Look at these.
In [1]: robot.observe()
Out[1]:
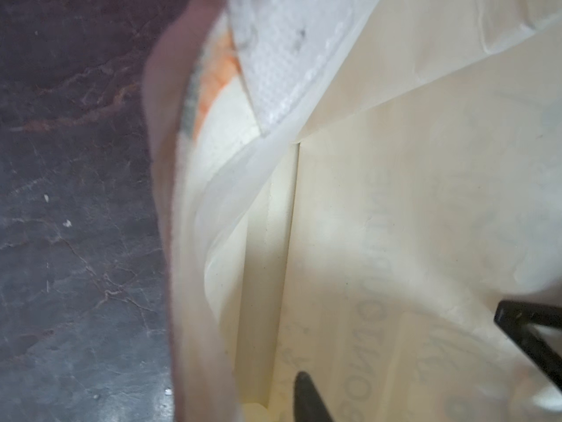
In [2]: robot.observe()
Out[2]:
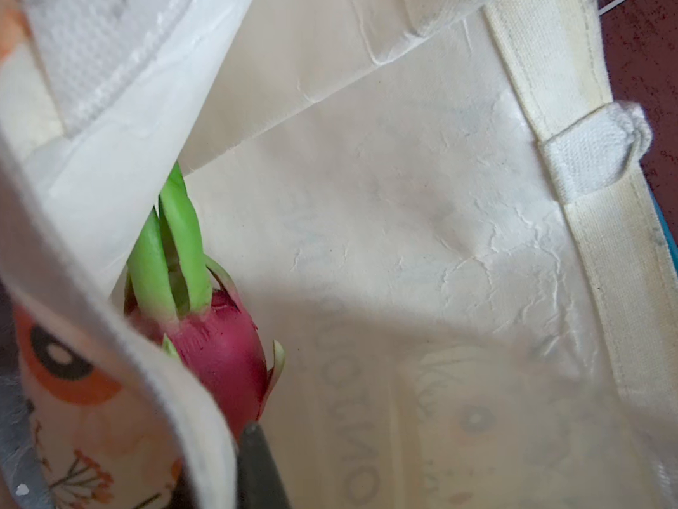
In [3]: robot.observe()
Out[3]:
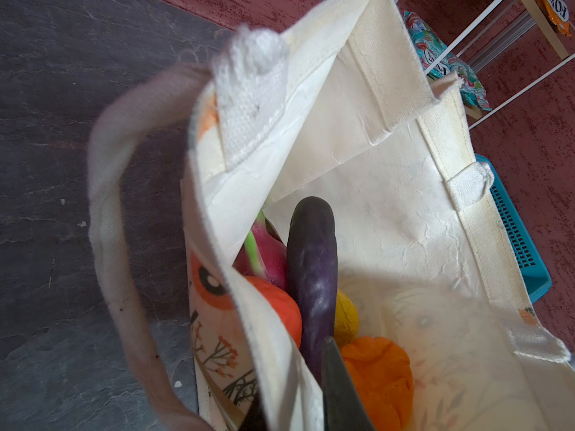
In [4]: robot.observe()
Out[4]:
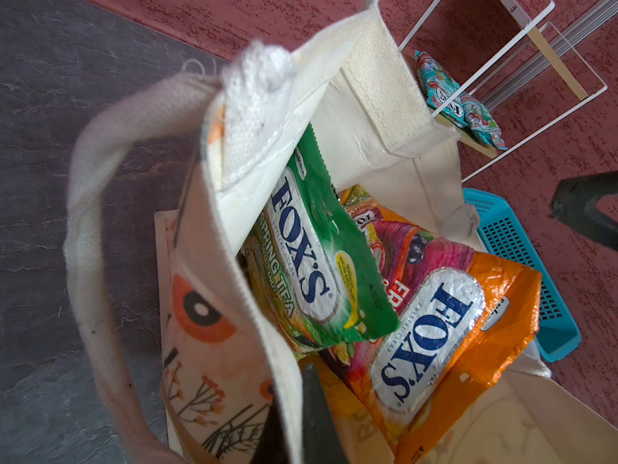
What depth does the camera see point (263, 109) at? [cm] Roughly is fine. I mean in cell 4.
8
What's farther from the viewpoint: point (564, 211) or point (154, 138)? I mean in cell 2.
point (564, 211)
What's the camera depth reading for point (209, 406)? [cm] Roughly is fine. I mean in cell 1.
8
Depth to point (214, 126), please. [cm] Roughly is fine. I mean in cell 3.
6
